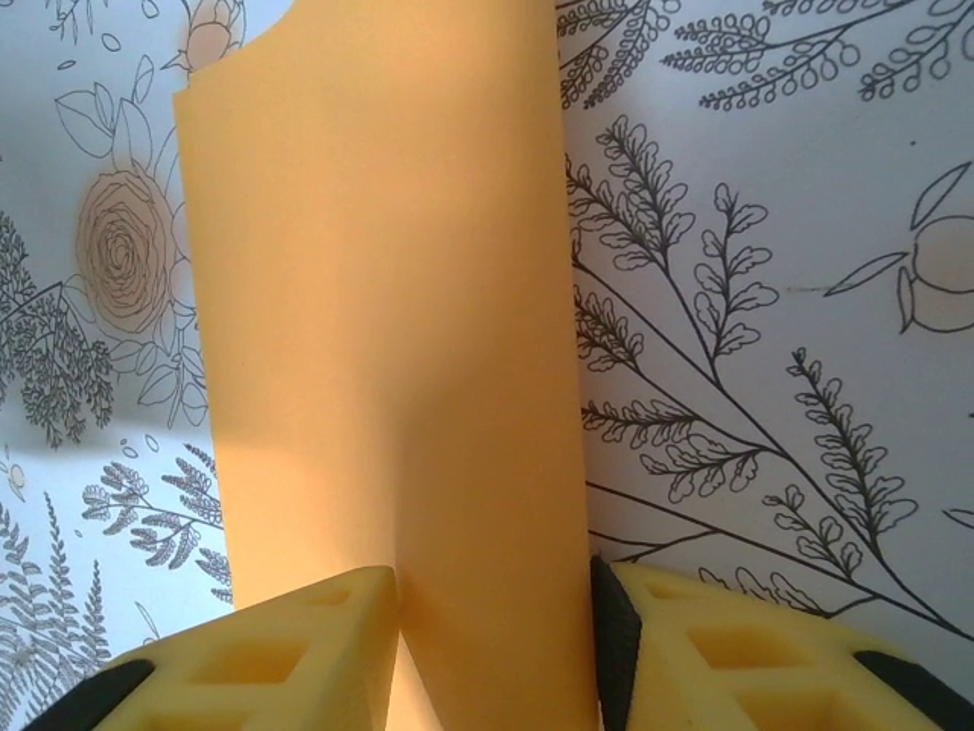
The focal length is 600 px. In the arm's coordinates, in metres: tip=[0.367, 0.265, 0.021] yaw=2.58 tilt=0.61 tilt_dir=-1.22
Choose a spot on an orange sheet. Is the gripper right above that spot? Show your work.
Orange sheet: at (373, 151)
Where the gripper would land: (499, 591)
Offset right in the image ≈ -0.021 m
Offset up in the image ≈ 0.071 m
Image right, in the arm's axes = (cos(yaw), sin(yaw)) = (cos(2.58), sin(2.58)) = (-0.846, 0.533)
Image up, in the arm's axes = (-sin(yaw), cos(yaw)) = (-0.533, -0.846)
Move = offset right × image right + offset up × image up = -0.021 × (-0.846, 0.533) + 0.071 × (-0.533, -0.846) = (-0.020, -0.071) m
Target = tip + move = (0.367, 0.265) + (-0.020, -0.071) = (0.347, 0.194) m
Distance to move = √((-0.020)² + (-0.071)²) = 0.074 m
Lined up (within 0.02 m)? 0.074 ≥ 0.02, so no
